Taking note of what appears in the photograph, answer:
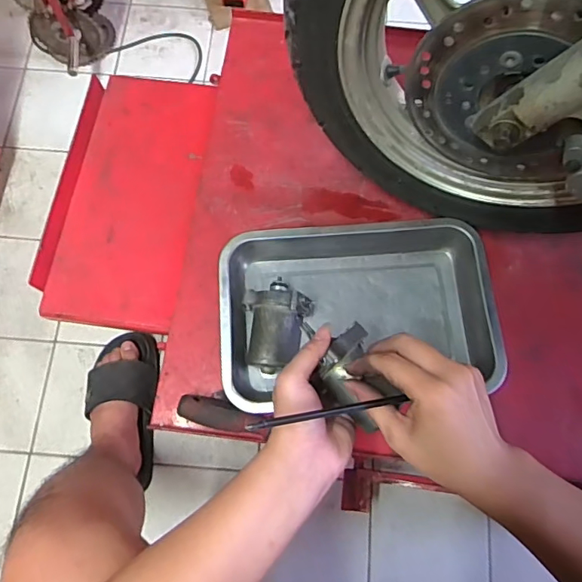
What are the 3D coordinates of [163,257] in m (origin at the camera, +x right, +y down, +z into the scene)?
(-0.161, -0.042, 0.625)

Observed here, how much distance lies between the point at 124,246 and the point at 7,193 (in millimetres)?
524

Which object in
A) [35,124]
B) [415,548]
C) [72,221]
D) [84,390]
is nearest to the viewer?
[72,221]

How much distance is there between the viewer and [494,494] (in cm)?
35.3

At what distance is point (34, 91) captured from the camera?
105.1 centimetres

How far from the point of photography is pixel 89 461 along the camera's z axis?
0.61 meters

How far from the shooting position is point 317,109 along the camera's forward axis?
53.2 cm

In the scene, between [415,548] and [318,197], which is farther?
[415,548]

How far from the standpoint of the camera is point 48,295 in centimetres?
61.3

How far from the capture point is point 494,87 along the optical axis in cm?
42.1

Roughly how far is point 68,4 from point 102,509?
90.9cm

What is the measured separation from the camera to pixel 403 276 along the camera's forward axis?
613mm

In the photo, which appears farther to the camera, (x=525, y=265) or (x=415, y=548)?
(x=415, y=548)

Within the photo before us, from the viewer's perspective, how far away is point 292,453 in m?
0.39

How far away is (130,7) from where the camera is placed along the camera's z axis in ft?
3.61

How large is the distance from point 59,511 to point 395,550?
1.874 feet

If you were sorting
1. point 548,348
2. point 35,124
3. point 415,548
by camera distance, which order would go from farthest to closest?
point 35,124 > point 415,548 > point 548,348

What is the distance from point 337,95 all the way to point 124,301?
0.35m

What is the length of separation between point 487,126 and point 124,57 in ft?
3.03

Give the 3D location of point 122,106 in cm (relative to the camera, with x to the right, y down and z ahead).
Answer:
(-23.7, -25.9, 69.6)

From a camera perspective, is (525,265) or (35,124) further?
(35,124)

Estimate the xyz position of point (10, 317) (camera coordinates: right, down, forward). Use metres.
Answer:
(-0.526, 0.049, 0.927)

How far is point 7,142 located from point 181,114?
21.75 inches
